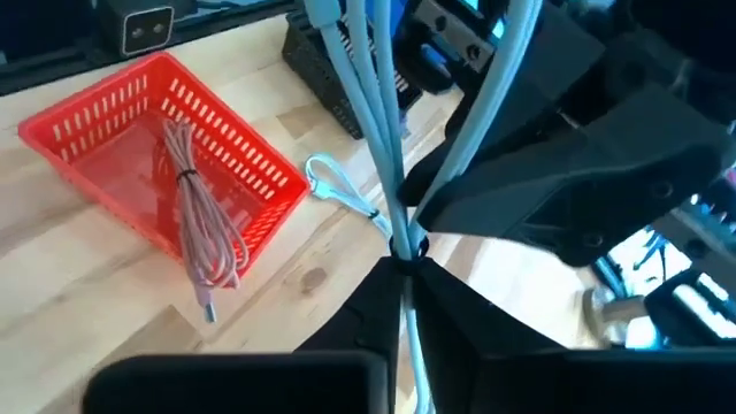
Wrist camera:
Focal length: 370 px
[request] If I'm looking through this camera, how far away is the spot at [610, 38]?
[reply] Approx. 4.9 inches
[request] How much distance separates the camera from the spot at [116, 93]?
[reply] Approx. 10.1 inches
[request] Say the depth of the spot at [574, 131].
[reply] Approx. 4.1 inches
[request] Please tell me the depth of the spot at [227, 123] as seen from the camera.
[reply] Approx. 11.8 inches
